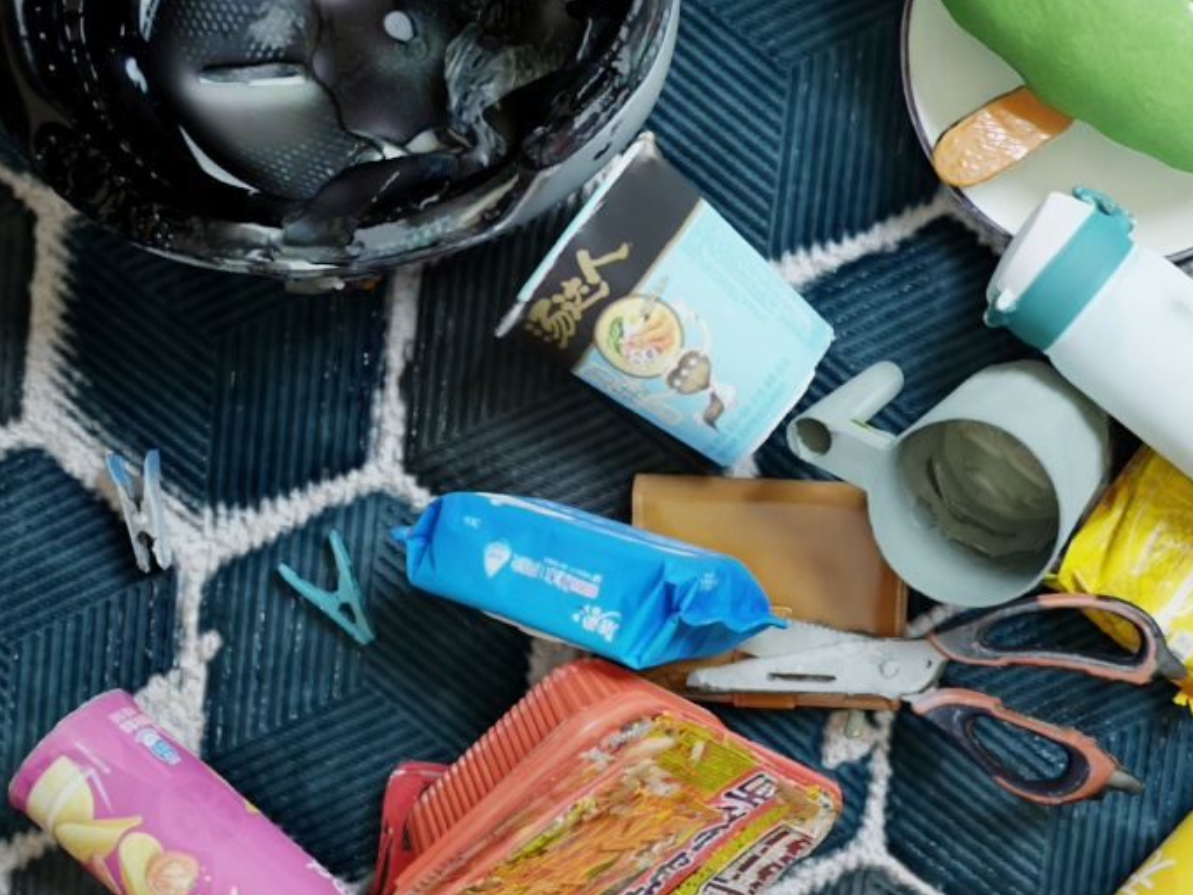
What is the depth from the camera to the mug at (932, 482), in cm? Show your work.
Opposite edges: (788, 446), (1110, 446)
True size across the line of sight: about 14.1 cm
Apparent size = 1110 - 788 = 322 px
Focal length: about 1610 px
Distance = focal length * true size / apparent size = 1610 * 14.1 / 322 = 70.5 cm
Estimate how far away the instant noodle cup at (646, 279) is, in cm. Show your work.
Opposite edges: (568, 223), (803, 395)
True size across the line of sight: about 12.7 cm
Apparent size = sqrt((803 - 568)^2 + (395 - 223)^2) = 291 px
Distance = focal length * true size / apparent size = 1610 * 12.7 / 291 = 70.3 cm
